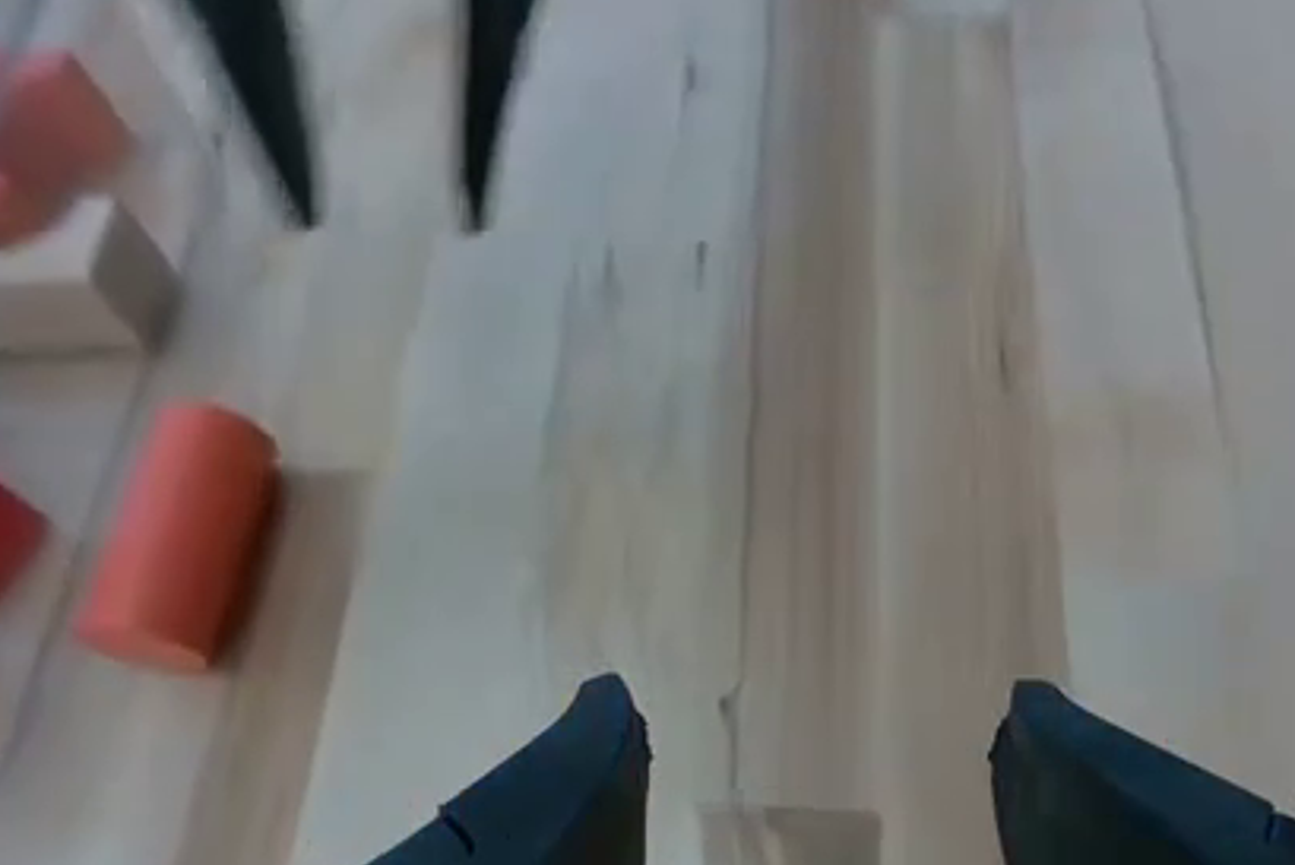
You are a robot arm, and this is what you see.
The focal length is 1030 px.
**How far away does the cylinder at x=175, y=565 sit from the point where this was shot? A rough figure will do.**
24 cm

